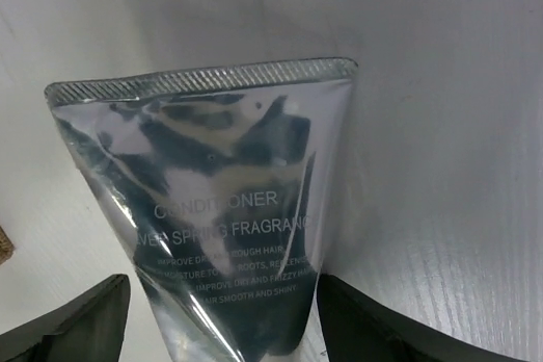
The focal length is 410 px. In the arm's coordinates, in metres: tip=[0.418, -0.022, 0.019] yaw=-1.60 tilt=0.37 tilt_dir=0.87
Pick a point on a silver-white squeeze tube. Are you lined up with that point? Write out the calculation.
Silver-white squeeze tube: pixel (205, 164)
Spot straight below the gripper: (221, 284)
Offset right in the picture ≈ 0.002 m
Offset up in the picture ≈ 0.058 m
Picture right, in the arm's axes = (cos(yaw), sin(yaw)) = (cos(-1.60), sin(-1.60)) = (-0.029, -1.000)
Picture up, in the arm's axes = (-sin(yaw), cos(yaw)) = (1.000, -0.029)
Move = offset right × picture right + offset up × picture up = 0.002 × (-0.029, -1.000) + 0.058 × (1.000, -0.029) = (0.058, -0.004) m
New position = tip + move = (0.418, -0.022) + (0.058, -0.004) = (0.476, -0.026) m
Distance to move = √(0.058² + (-0.004)²) = 0.058 m
Lined up (within 0.02 m)? 0.058 ≥ 0.02, so no
